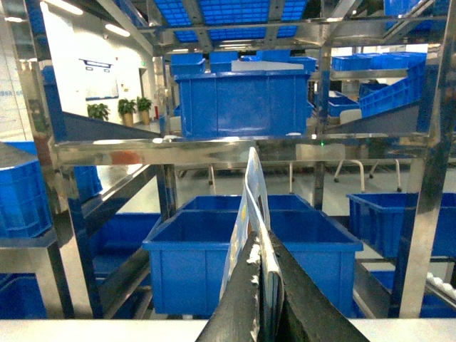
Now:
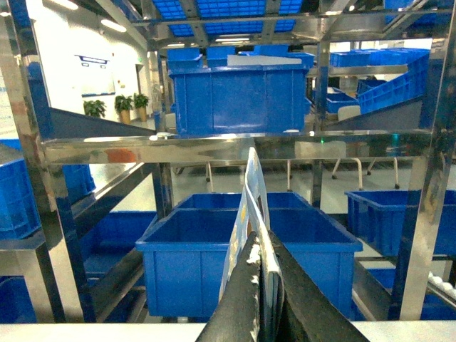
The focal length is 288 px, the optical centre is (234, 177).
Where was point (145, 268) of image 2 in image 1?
[152, 266]
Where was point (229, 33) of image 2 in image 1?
[233, 38]
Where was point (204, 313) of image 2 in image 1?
[209, 311]
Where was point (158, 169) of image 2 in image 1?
[162, 172]
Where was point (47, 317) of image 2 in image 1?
[57, 313]
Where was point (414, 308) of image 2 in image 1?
[413, 305]
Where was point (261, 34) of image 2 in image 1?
[264, 39]
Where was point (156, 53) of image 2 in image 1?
[161, 58]
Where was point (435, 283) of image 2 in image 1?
[435, 284]
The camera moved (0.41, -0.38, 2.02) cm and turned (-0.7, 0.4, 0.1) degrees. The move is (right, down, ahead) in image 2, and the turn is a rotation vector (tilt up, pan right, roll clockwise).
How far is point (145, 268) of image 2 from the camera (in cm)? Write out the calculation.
Same point in image 1: (152, 266)
Lens distortion: small
Without the rotation = (152, 266) rotated by (0.7, -0.4, -0.1) degrees = (150, 262)
Shift in y = 262 − 268 = -6 px, too small to triangulate
Depth ≈ 61.9 cm
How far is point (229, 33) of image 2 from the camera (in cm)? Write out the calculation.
Same point in image 1: (233, 38)
Lens distortion: small
Without the rotation = (233, 38) rotated by (0.7, -0.4, -0.1) degrees = (231, 34)
Shift in x = 231 − 229 = 2 px, too small to triangulate
Depth ≈ 100.9 cm
